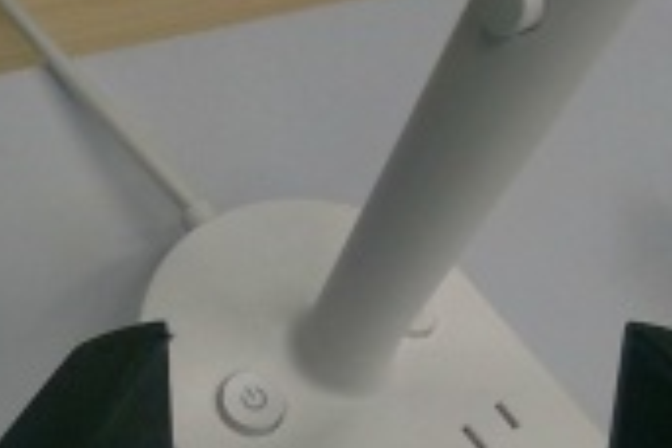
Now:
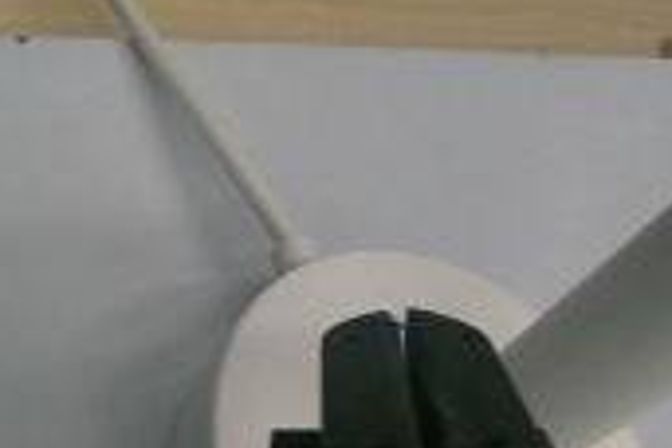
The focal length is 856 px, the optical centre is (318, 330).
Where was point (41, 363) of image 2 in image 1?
[17, 340]
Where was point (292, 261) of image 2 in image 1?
[194, 223]
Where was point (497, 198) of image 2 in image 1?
[386, 128]
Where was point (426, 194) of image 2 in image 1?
[320, 139]
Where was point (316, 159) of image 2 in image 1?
[219, 130]
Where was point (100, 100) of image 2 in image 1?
[29, 122]
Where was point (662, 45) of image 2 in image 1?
out of view
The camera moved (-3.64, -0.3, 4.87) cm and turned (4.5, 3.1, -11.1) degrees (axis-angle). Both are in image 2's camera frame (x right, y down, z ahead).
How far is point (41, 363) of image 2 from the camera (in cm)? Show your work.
Match in image 1: (17, 340)
Lens distortion: small
With the camera's turn undone = (17, 340) rotated by (-4.5, -3.1, 11.1) degrees = (-39, 344)
Shift in x = -39 - 41 = -80 px
Pixels from centre = -39 - 318 = -357 px
Depth = (focal length × move right - pixels from centre × move ahead) / shift = (856 × (-3.64) - (-357) × 4.87) / (-80) = (-3115.84 - (-1738.59)) / (-80) = -1377.25 / (-80) = 17.2 cm
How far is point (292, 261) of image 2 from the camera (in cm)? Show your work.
Match in image 1: (194, 223)
Lens distortion: small
With the camera's turn undone = (194, 223) rotated by (-4.5, -3.1, 11.1) degrees = (164, 263)
Shift in x = 164 - 292 = -128 px
Pixels from centre = 164 - 318 = -154 px
Depth = (focal length × move right - pixels from centre × move ahead) / shift = (856 × (-3.64) - (-154) × 4.87) / (-128) = (-3115.84 - (-749.98)) / (-128) = -2365.86 / (-128) = 18.5 cm
